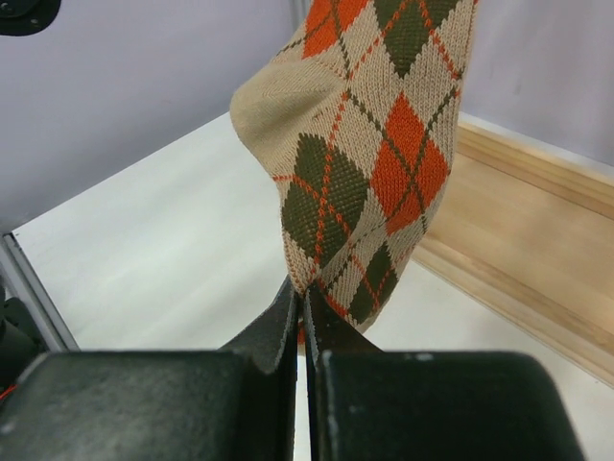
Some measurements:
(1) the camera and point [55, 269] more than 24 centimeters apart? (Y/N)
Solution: Y.
